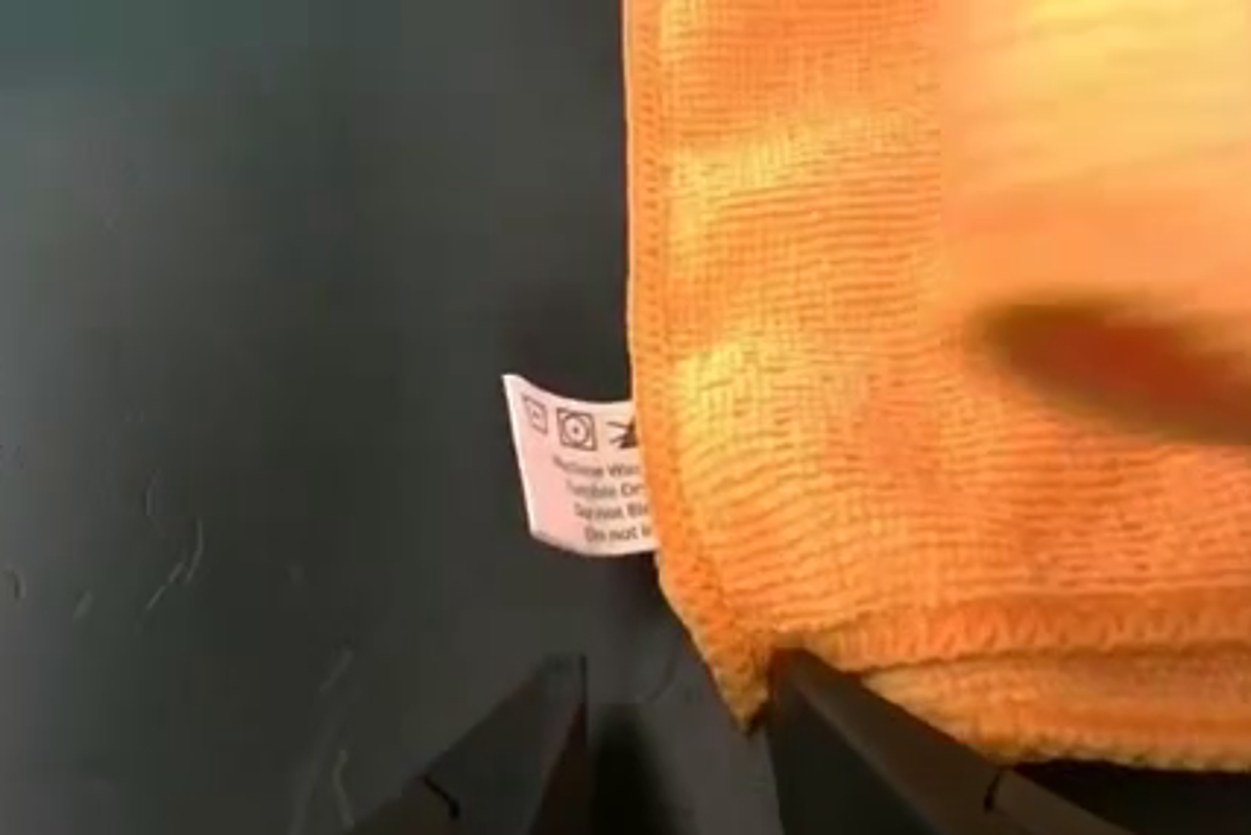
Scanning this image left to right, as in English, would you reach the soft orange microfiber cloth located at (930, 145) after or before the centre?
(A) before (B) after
B
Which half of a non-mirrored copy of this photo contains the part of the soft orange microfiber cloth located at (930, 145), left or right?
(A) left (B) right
B
